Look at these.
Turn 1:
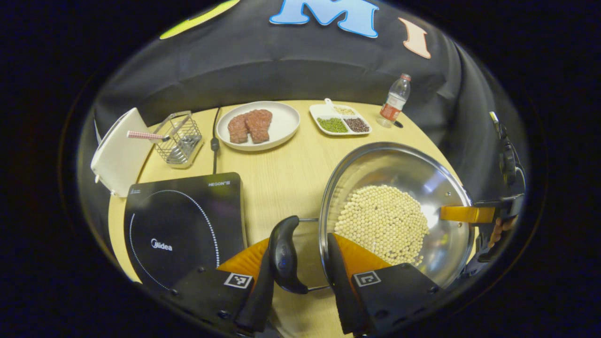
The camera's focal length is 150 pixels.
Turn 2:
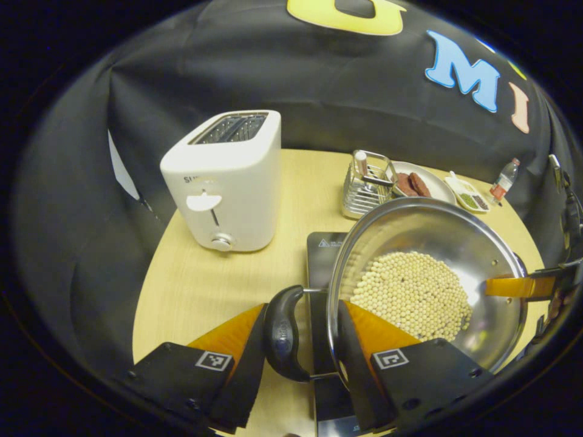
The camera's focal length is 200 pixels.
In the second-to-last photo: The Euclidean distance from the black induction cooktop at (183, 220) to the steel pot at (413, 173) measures 38 centimeters.
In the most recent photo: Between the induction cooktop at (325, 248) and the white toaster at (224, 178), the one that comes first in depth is the white toaster.
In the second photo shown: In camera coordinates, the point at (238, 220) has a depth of 23 centimeters.
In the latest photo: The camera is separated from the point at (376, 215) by 18 centimeters.
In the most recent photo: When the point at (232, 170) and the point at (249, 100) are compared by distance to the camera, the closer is the point at (232, 170).
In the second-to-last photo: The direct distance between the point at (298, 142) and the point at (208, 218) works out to 26 centimeters.
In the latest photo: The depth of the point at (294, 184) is 41 centimeters.
